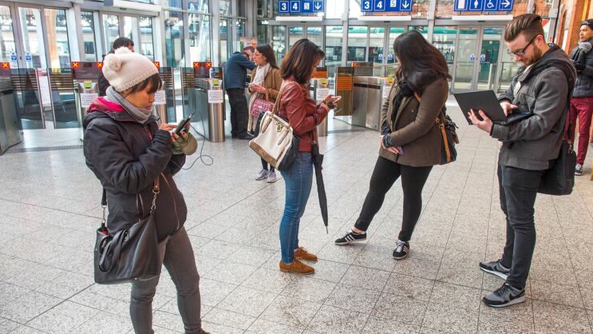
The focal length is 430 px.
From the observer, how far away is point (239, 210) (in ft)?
13.3

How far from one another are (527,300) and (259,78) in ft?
11.9

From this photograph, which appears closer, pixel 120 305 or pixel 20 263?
pixel 120 305

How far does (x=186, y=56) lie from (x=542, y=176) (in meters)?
13.6

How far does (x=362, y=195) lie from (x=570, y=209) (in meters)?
1.97

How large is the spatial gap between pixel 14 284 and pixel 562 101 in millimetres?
3348

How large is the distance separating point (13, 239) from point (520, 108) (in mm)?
3676

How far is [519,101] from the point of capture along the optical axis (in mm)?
2434

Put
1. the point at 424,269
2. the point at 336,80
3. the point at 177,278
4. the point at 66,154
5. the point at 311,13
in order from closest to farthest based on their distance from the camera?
the point at 177,278, the point at 424,269, the point at 66,154, the point at 336,80, the point at 311,13

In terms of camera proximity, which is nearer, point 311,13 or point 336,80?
point 336,80

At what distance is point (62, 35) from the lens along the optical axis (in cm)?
1056

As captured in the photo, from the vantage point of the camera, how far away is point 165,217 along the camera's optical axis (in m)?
1.79

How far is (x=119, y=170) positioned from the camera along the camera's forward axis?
5.22 ft

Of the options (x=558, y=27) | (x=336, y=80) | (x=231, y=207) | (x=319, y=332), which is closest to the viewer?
(x=319, y=332)

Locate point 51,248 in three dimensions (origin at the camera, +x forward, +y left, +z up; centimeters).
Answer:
(323, 181, -60)

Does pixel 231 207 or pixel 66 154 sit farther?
pixel 66 154

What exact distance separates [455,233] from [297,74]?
6.45 ft

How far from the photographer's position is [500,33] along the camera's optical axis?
49.0 ft

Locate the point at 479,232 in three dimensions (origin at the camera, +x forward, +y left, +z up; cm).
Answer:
(361, -153, -54)

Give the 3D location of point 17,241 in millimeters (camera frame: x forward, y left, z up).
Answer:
(3337, 2129, -569)

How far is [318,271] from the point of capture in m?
2.95

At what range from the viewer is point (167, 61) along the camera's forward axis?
1360 cm

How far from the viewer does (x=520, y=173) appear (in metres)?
2.38
